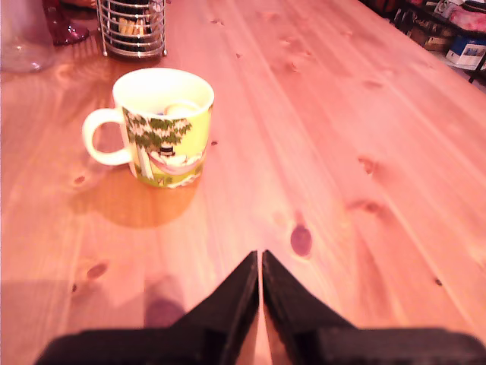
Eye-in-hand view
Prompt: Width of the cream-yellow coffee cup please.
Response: 0.095 m

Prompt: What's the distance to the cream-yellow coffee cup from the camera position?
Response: 0.333 m

